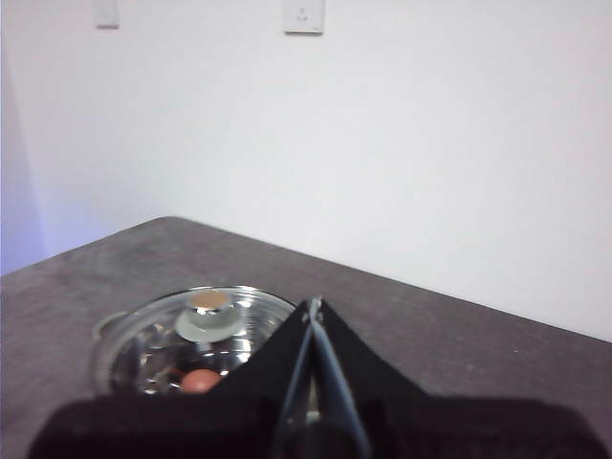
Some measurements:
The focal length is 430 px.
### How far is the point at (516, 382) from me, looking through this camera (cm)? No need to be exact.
63 centimetres

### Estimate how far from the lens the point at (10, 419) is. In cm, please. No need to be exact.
53 centimetres

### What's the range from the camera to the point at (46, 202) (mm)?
1429 millimetres

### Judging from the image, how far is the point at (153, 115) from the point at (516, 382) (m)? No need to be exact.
0.97 metres

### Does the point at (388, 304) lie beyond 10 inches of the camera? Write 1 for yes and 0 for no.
1

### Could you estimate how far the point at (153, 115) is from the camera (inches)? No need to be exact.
42 inches

